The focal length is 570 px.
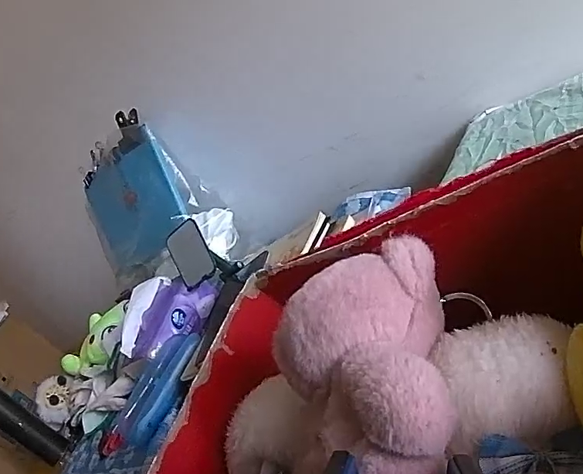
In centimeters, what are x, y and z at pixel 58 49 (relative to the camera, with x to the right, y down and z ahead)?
(-39.0, -31.4, 86.9)

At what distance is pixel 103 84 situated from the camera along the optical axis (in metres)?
0.881

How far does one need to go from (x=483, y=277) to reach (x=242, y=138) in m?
0.621

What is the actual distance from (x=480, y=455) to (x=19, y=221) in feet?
4.308

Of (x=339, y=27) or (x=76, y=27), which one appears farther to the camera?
(x=76, y=27)

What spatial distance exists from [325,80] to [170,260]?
355mm

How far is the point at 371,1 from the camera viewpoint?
0.624 metres

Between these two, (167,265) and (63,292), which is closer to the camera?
(167,265)

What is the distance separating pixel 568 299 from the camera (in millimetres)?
244

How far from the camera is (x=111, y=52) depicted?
83.0 centimetres

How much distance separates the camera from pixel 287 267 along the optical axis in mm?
310

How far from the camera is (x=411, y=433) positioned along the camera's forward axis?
0.492ft

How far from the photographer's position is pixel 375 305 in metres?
0.200

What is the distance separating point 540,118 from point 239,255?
49.4 cm

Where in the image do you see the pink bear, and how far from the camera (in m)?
[368, 367], 0.170 m

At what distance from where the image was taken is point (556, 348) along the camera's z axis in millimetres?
179

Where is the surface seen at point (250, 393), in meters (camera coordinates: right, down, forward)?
(-0.020, 0.072, 0.266)

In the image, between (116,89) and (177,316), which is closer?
(177,316)
